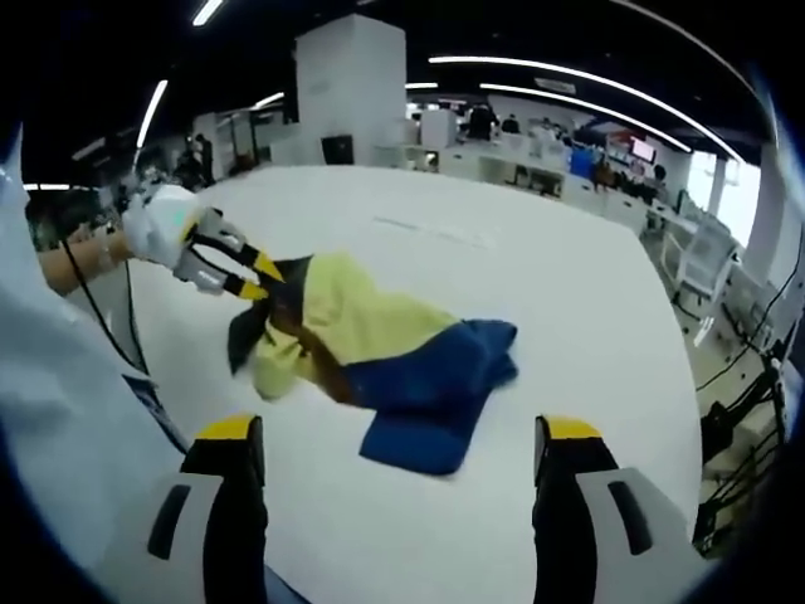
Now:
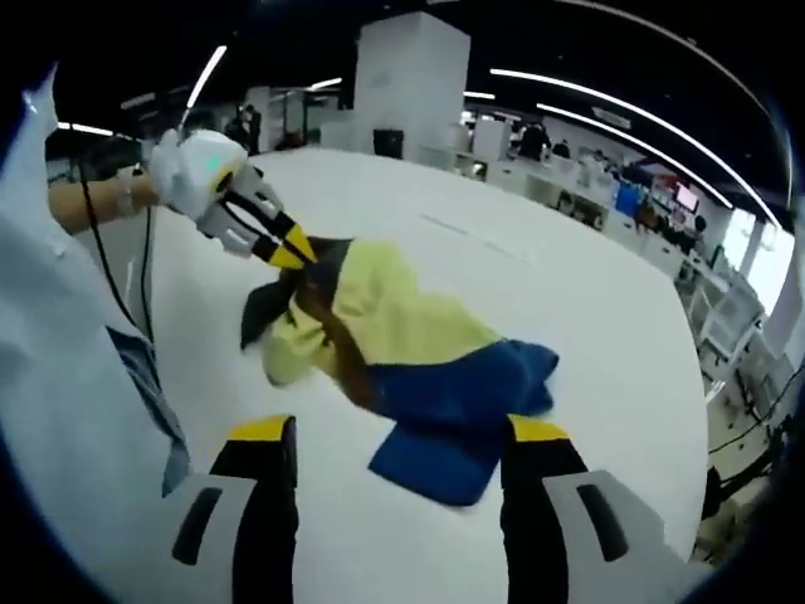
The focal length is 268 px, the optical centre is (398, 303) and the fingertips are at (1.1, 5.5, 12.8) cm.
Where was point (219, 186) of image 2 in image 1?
[187, 236]
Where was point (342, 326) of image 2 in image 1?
[314, 337]
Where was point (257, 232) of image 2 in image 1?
[225, 271]
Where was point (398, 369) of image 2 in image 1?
[369, 365]
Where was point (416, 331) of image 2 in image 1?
[378, 328]
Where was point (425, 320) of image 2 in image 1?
[384, 317]
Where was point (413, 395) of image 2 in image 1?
[386, 385]
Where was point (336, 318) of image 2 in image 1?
[308, 331]
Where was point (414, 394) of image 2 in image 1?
[387, 384]
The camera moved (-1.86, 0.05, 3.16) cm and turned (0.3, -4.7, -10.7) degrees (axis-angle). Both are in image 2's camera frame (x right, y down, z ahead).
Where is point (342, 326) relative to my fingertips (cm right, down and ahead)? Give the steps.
In image 1: (314, 337)
Lens distortion: small
Corrected for the turn = (314, 337) rotated by (-0.3, 4.7, 10.7) degrees = (333, 324)
Shift in x = 333 - 342 = -9 px, too small to triangulate
Estimated depth ≈ 25.3 cm
Right of the camera = (x - centre x) × depth / focal length = (342 - 398) × 25.3 / 268 = -5.3 cm
Down from the camera = (y - centre y) × depth / focal length = (326 - 303) × 25.3 / 268 = 2.2 cm
From the fingertips = (right, down, depth) - fingertips = (-5.3, 2.2, 25.3) - (1.1, 5.5, 12.8) = (-6.4, -3.3, 12.5) cm
Between the fingers? no
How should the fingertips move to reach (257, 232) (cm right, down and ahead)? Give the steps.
In image 1: (225, 271)
Lens distortion: too large to triangulate
Estimated depth ≈ 23.2 cm
Right of the camera ≈ -13.9 cm
Down from the camera ≈ -7.1 cm
From the fingertips = (right, down, depth) - fingertips = (-13.9, -7.1, 23.2) - (1.1, 5.5, 12.8) = (-15.0, -12.6, 10.4) cm
Between the fingers? no
